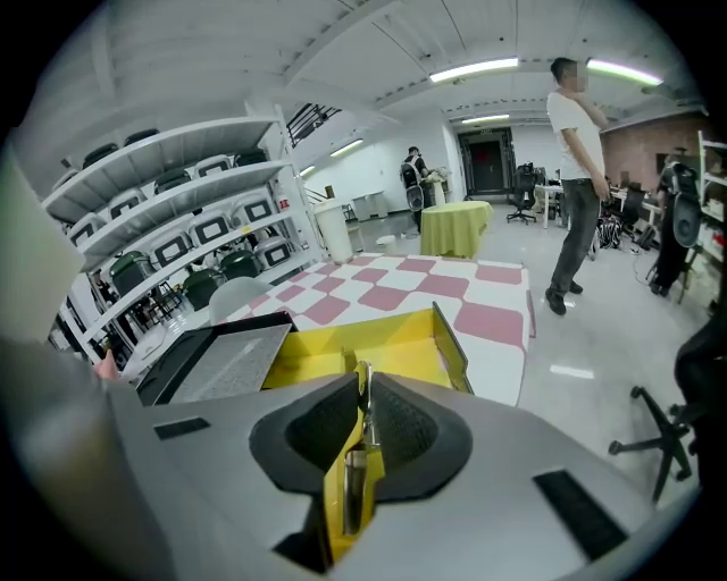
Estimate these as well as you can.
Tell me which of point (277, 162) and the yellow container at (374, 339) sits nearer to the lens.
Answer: The yellow container at (374, 339).
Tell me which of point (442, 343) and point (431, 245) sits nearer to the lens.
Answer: Point (442, 343).
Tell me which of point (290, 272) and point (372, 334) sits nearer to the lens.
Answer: Point (372, 334).
